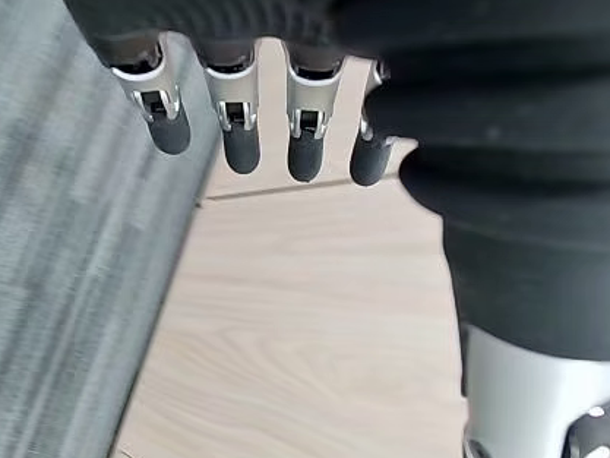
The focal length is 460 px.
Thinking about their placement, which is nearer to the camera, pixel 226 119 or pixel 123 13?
pixel 123 13

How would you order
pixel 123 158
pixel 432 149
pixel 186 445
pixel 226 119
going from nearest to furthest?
pixel 432 149 → pixel 226 119 → pixel 186 445 → pixel 123 158

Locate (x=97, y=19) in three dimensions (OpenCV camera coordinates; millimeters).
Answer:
(-36, -36, 82)

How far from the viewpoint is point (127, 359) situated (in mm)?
687

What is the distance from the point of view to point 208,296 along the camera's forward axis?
0.701 meters

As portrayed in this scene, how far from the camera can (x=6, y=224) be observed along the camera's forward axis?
1.906 feet

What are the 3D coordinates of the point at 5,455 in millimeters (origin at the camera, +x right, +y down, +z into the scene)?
(-397, 299, 552)

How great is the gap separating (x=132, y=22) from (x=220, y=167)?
0.755m

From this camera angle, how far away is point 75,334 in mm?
633

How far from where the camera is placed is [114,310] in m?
0.679

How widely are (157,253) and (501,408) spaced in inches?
28.34

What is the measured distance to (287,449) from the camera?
1.569 ft

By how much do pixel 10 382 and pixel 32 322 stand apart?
0.083 meters

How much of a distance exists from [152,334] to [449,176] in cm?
73.6

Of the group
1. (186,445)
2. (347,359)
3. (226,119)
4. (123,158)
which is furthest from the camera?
(123,158)

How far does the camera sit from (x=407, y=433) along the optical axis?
406mm

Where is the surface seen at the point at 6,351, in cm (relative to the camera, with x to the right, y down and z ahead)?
(-39.4, 16.1, 56.6)

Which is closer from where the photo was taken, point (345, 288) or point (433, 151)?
point (433, 151)

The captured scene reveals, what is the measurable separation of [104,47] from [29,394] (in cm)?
63.8

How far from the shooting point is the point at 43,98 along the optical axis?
0.629 metres

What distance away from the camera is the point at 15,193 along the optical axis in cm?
59.3

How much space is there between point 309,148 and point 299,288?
0.404m

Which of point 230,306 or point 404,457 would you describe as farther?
point 230,306
